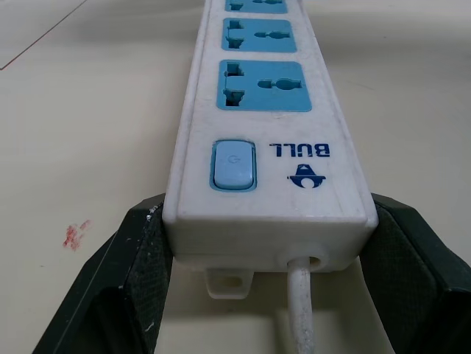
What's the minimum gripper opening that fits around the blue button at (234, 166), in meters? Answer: 0.011
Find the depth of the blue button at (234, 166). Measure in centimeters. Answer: 8.1
